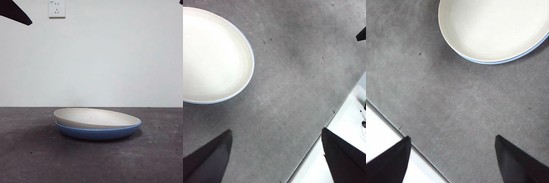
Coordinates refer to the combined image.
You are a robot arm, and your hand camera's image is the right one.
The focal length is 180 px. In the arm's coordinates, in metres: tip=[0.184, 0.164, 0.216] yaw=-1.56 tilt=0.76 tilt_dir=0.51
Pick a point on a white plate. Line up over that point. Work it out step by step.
White plate: at (498, 26)
Spot straight below the gripper: (502, 147)
Error right in the picture ~ 0.008 m (measured in the arm's xy plane; from this camera angle, the point appears left of the landing spot)
Error up in the picture ~ 0.208 m
Picture right, in the arm's axes = (cos(yaw), sin(yaw)) = (cos(-1.56), sin(-1.56)) = (0.011, -1.000)
Picture up, in the arm's axes = (-sin(yaw), cos(yaw)) = (1.000, 0.011)
Move = error right * picture right + error up * picture up = 0.008 * (0.011, -1.000) + 0.208 * (1.000, 0.011) = (0.208, -0.006) m
Target = tip + move = (0.184, 0.164) + (0.208, -0.006) = (0.392, 0.158) m
Length of the move = sqrt(0.208**2 + (-0.006)**2) = 0.208 m
Lined up before the move (within 0.02 m)? 0.208 >= 0.02, so no
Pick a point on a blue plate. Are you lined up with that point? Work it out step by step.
Blue plate: at (547, 36)
Spot straight below the gripper: (502, 147)
Error right in the picture ~ 0.081 m
Error up in the picture ~ 0.159 m
Picture right, in the arm's axes = (cos(yaw), sin(yaw)) = (cos(-1.56), sin(-1.56)) = (0.011, -1.000)
Picture up, in the arm's axes = (-sin(yaw), cos(yaw)) = (1.000, 0.011)
Move = error right * picture right + error up * picture up = 0.081 * (0.011, -1.000) + 0.159 * (1.000, 0.011) = (0.160, -0.079) m
Target = tip + move = (0.184, 0.164) + (0.160, -0.079) = (0.344, 0.085) m
Length of the move = sqrt(0.160**2 + (-0.079)**2) = 0.178 m
Lined up (within 0.02 m)? 0.178 >= 0.02, so no
